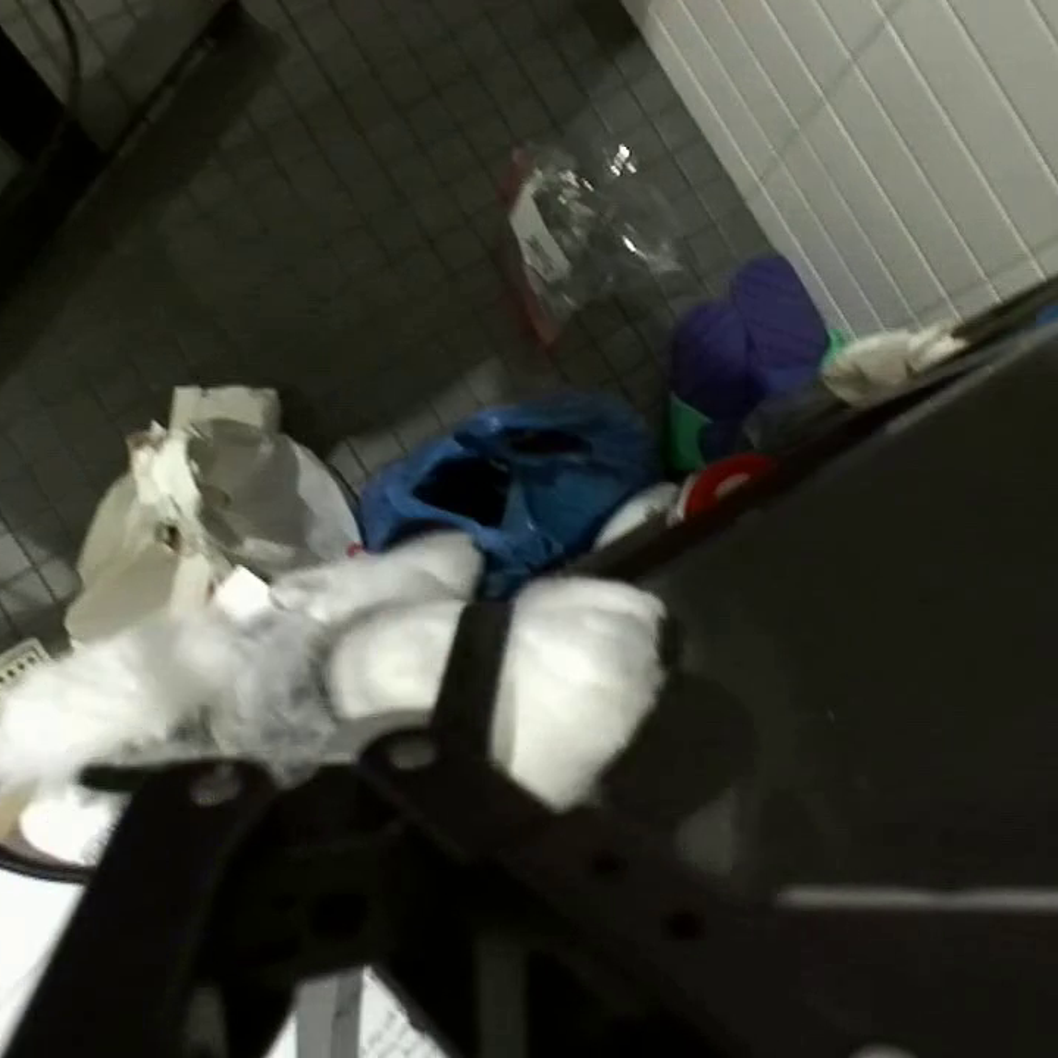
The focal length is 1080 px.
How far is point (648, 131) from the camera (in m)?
1.319
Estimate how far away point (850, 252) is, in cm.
115.2
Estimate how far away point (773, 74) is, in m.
1.087
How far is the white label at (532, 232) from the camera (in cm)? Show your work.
Physical size ~ 10.2 cm
Edge pixels: (517, 201), (557, 283)
Size in pixels = sqrt((557 - 517)**2 + (283 - 201)**2) = 91 px
Distance = focal length * physical size / size in pixels = 1080 * 10.2 / 91 = 121.1 cm
